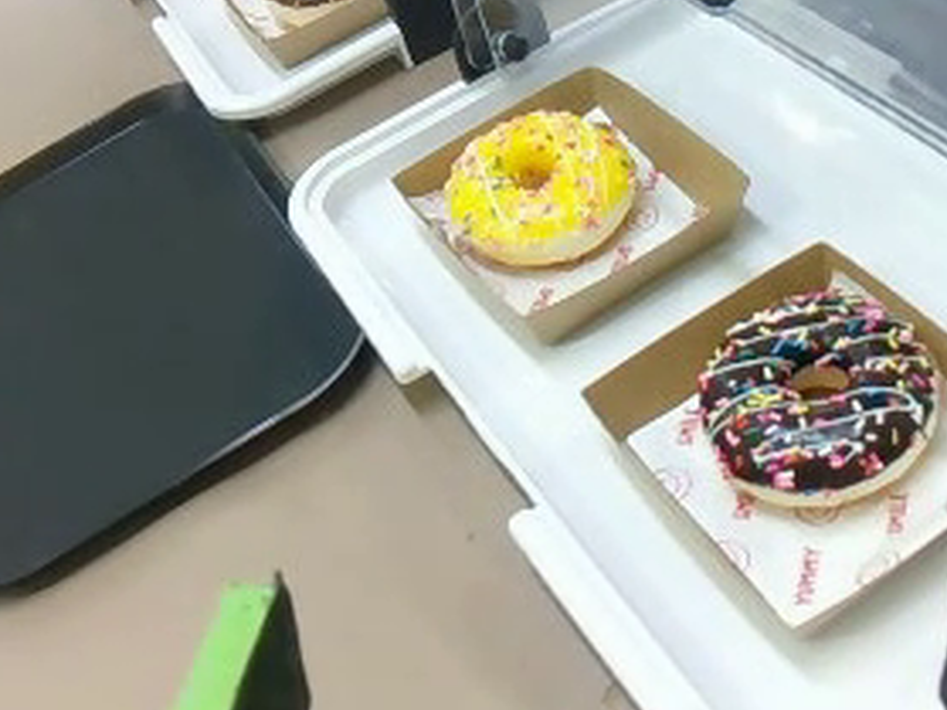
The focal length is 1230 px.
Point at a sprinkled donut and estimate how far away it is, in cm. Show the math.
Position in the image: (819, 392)
Edges: (718, 448), (925, 353)
Apparent span = sqrt((925 - 718)^2 + (448 - 353)^2) = 228 px
Real span ≈ 8.8 cm
Depth = focal length * real span / apparent span = 1230 * 8.8 / 228 = 47.5 cm
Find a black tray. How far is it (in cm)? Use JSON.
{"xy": [110, 317], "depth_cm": 64.8}
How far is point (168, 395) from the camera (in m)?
0.59
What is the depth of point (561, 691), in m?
0.43
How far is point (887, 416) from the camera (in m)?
0.44
